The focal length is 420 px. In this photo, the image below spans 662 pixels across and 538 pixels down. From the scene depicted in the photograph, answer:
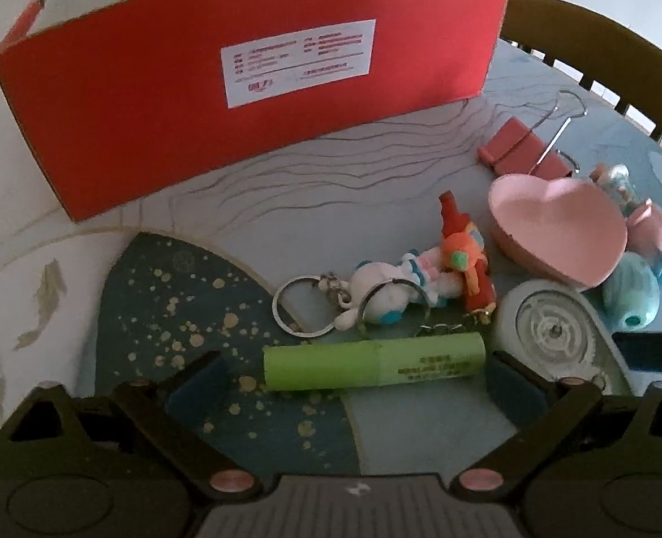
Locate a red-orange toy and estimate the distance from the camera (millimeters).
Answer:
(467, 259), 150 millimeters

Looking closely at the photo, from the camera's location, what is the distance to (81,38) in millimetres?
123

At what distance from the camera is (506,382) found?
0.367 feet

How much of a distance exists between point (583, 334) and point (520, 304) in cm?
2.9

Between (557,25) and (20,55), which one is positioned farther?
(557,25)

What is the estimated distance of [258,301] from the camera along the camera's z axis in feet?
0.56

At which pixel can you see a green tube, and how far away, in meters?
[373, 362], 0.138 meters

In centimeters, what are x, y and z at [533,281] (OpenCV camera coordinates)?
(8.0, 0.5, 15.4)

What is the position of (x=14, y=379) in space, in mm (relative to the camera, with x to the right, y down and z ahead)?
(-141, 50, 145)

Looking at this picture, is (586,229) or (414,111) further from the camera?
(414,111)

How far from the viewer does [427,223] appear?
194 mm

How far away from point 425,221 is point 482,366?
79mm

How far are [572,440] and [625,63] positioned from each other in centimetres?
44.3

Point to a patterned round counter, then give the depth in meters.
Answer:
(78, 229), 0.194 meters

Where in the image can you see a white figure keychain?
(390, 293)

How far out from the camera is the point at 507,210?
17.4cm

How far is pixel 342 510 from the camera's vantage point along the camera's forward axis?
0.05 metres

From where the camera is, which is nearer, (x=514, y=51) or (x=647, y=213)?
(x=647, y=213)

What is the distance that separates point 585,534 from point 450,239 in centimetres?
12.4

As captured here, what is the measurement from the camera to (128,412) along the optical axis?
8.1 centimetres

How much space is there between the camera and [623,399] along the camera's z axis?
77mm
